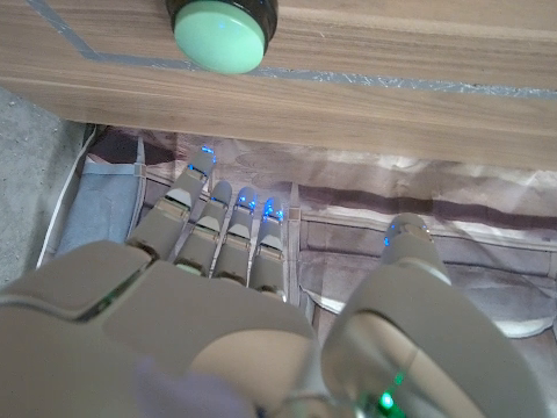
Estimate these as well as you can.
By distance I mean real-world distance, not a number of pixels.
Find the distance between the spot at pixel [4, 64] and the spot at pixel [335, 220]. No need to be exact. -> 545 mm or so.
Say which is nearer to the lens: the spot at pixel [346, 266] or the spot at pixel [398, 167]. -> The nearer one is the spot at pixel [346, 266].
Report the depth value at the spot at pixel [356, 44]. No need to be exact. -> 244 mm from the camera.
